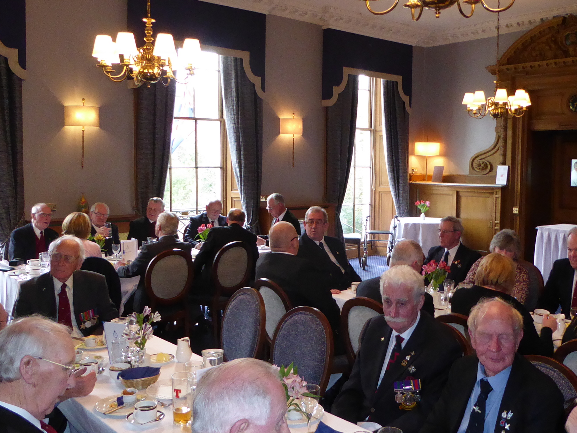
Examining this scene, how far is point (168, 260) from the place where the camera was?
5.23m

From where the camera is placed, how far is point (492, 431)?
223cm

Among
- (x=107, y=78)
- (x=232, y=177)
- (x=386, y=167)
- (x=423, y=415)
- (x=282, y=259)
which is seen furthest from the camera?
(x=386, y=167)

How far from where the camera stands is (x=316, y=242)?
5.91 meters

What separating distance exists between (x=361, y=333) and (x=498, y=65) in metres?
8.07

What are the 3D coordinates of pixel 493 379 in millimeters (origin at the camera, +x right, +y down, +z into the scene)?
(799, 636, 2275)

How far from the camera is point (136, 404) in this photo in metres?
2.46

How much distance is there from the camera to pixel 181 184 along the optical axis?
8.48 metres

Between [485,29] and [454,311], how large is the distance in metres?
7.92

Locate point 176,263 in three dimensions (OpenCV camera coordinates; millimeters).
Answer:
(-993, 415, 5296)

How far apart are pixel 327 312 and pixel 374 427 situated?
176cm

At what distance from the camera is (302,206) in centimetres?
941

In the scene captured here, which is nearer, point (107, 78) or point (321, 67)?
point (107, 78)

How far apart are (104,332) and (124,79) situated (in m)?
4.92

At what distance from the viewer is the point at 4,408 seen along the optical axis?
1813 millimetres

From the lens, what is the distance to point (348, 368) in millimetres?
3780

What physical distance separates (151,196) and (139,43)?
193cm

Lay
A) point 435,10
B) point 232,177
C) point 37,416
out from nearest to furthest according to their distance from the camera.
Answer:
point 37,416
point 435,10
point 232,177

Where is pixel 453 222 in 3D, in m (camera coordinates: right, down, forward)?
(1.44, 0.05, 5.11)

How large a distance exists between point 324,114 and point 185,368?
24.4 ft

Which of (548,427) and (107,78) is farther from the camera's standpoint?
(107,78)

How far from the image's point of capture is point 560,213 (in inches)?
384
